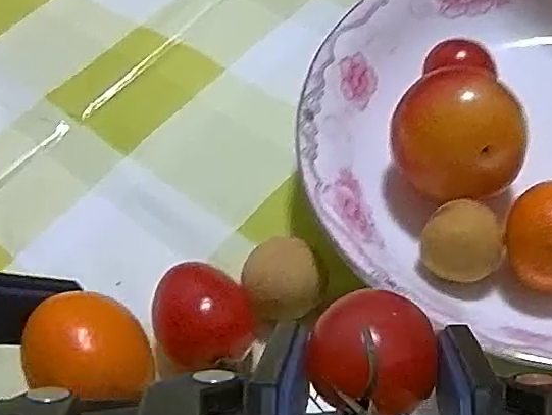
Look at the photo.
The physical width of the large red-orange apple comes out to 0.041m.
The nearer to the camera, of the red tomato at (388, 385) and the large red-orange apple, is the red tomato.
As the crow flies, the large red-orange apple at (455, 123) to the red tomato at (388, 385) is 0.105m.
